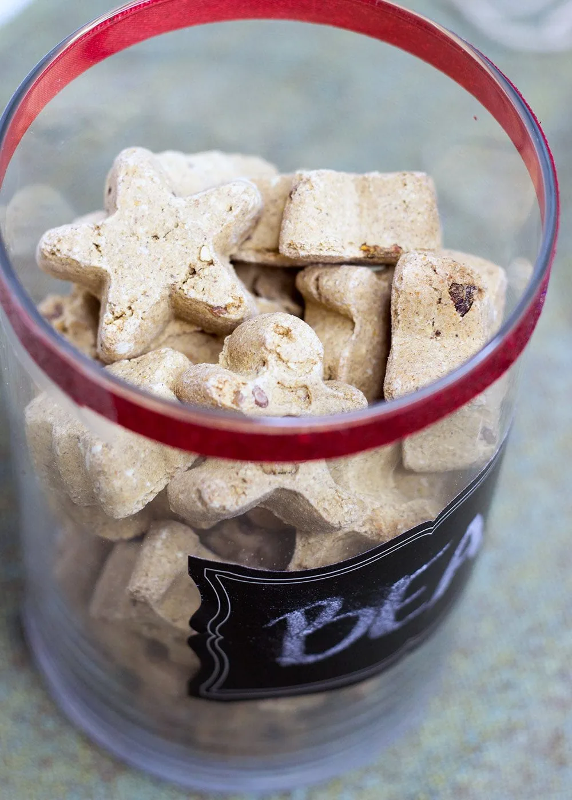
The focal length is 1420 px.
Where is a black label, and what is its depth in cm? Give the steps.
Position in the image: (333, 608)
Edge pixels: (189, 685), (480, 543)
Apparent size = sqrt((480 - 189)**2 + (685 - 543)**2) = 324 px
Real size ~ 7.0 cm
Distance from the camera = focal length * real size / apparent size = 1420 * 7.0 / 324 = 30.7 cm
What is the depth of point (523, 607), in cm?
39.6
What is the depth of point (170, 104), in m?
0.392
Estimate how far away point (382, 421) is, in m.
0.252
